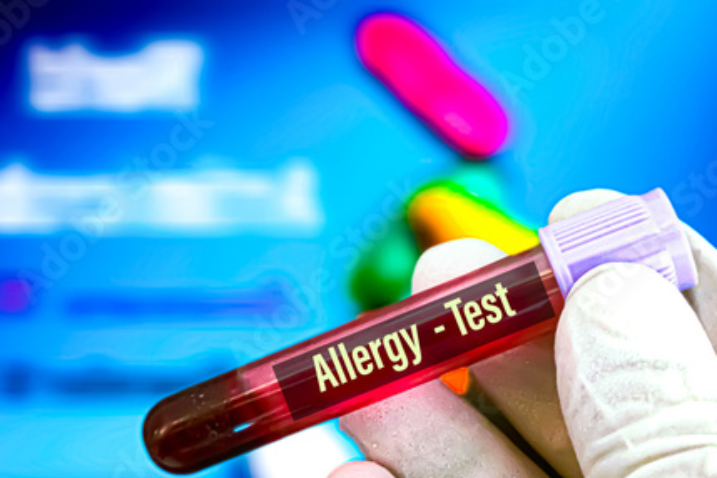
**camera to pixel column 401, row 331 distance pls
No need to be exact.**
13 centimetres.

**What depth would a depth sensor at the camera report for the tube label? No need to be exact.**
13 centimetres.

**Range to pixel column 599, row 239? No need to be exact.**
13 centimetres.

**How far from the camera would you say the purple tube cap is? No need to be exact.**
13 centimetres.

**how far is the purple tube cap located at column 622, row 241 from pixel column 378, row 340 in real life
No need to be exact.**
4 centimetres.

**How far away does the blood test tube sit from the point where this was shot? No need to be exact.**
13 centimetres.

